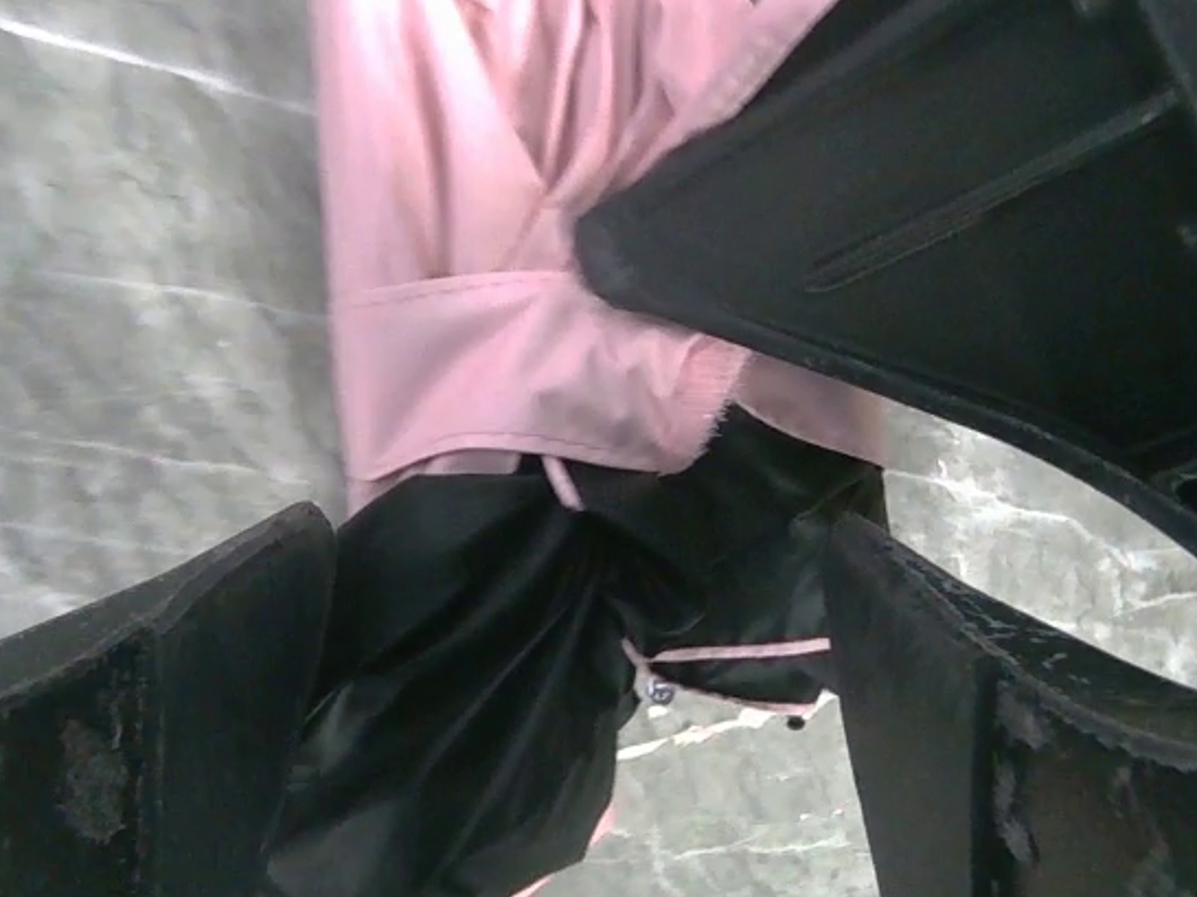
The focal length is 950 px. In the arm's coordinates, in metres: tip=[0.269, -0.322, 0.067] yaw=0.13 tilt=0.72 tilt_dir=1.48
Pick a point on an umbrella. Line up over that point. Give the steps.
Umbrella: pixel (608, 470)
Where the gripper would land: (577, 531)
Offset right in the image ≈ 0.005 m
Offset up in the image ≈ 0.009 m
Image right, in the arm's axes = (cos(yaw), sin(yaw)) = (cos(0.13), sin(0.13)) = (0.992, 0.130)
Image up, in the arm's axes = (-sin(yaw), cos(yaw)) = (-0.130, 0.992)
Move = offset right * image right + offset up * image up = 0.005 * (0.992, 0.130) + 0.009 * (-0.130, 0.992) = (0.004, 0.010) m
Goal = tip + move = (0.269, -0.322) + (0.004, 0.010) = (0.273, -0.312) m
Length of the move = sqrt(0.004^2 + 0.010^2) = 0.011 m
Already lined up (within 0.02 m)? 0.011 < 0.02, so yes
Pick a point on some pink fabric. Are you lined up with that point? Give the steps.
Pink fabric: pixel (544, 40)
Where the gripper would land: (577, 531)
Offset right in the image ≈ -0.003 m
Offset up in the image ≈ 0.074 m
Image right, in the arm's axes = (cos(yaw), sin(yaw)) = (cos(0.13), sin(0.13)) = (0.992, 0.130)
Image up, in the arm's axes = (-sin(yaw), cos(yaw)) = (-0.130, 0.992)
Move = offset right * image right + offset up * image up = -0.003 * (0.992, 0.130) + 0.074 * (-0.130, 0.992) = (-0.013, 0.073) m
Goal = tip + move = (0.269, -0.322) + (-0.013, 0.073) = (0.256, -0.249) m
Length of the move = sqrt((-0.013)^2 + 0.073^2) = 0.074 m
Lined up (within 0.02 m)? 0.074 >= 0.02, so no
